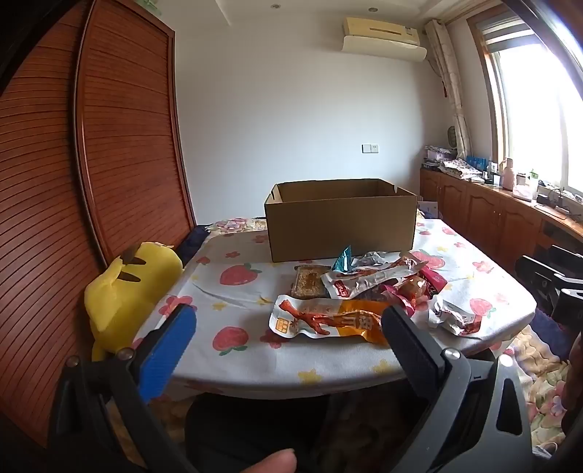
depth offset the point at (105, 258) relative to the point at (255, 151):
-1.459 m
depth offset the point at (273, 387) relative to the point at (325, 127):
-1.700 m
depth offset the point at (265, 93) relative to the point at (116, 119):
1.205 m
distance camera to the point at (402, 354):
0.078 m
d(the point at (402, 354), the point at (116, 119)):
0.985 m
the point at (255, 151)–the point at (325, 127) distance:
0.705 m
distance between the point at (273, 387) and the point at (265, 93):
2.202 m
